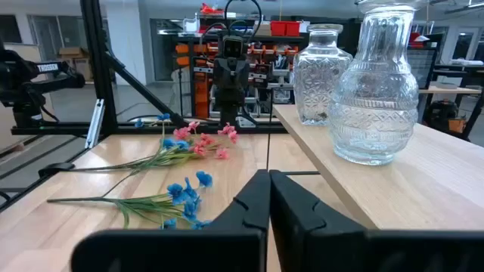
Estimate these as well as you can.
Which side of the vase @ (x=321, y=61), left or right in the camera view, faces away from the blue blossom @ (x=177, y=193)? right
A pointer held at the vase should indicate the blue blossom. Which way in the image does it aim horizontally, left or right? left
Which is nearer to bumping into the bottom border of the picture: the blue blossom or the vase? the blue blossom
